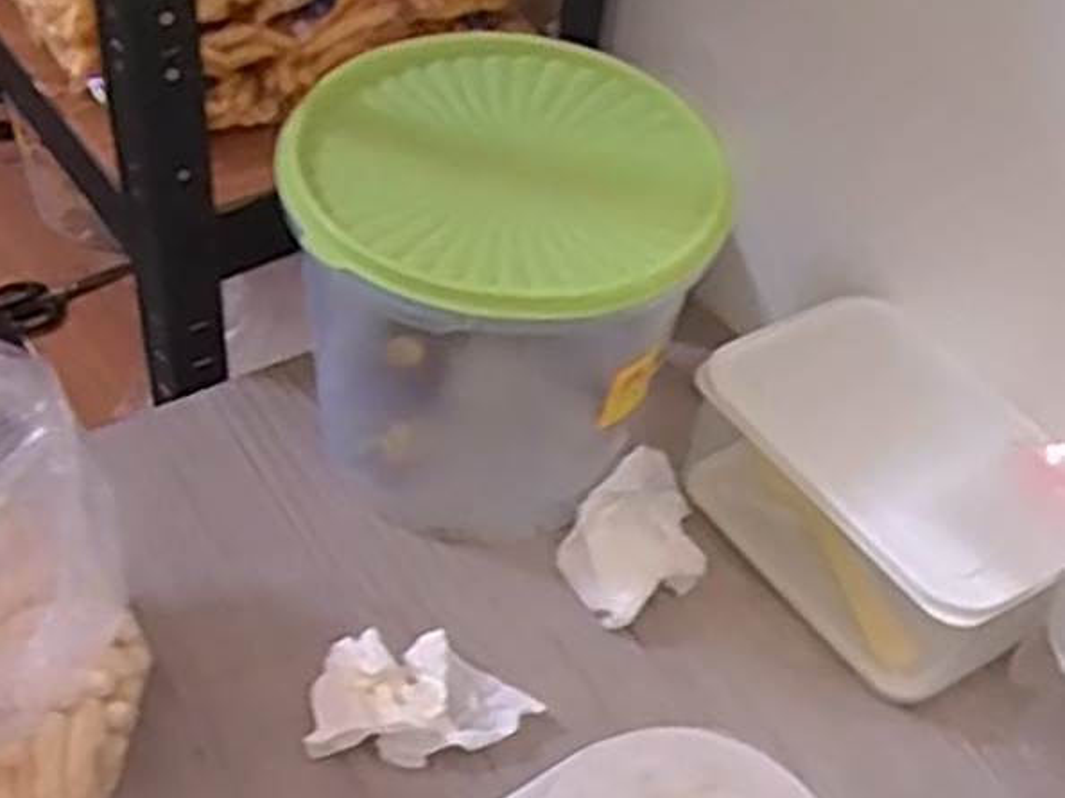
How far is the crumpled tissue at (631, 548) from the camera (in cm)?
68.6
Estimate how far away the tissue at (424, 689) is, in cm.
62.1
